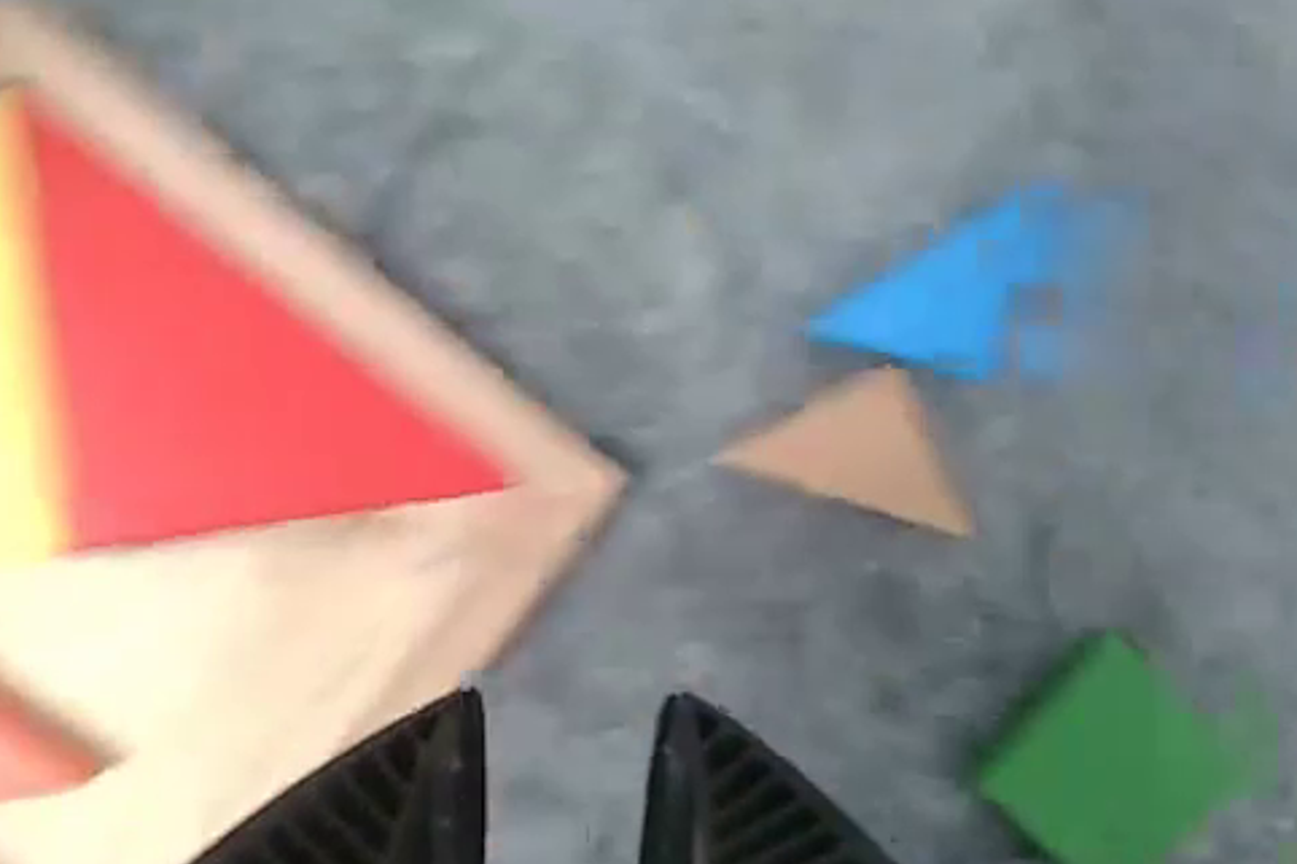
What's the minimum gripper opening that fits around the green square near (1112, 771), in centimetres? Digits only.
3.6
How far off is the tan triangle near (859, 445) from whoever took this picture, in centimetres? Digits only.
20.4
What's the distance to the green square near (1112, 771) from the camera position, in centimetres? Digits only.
21.3
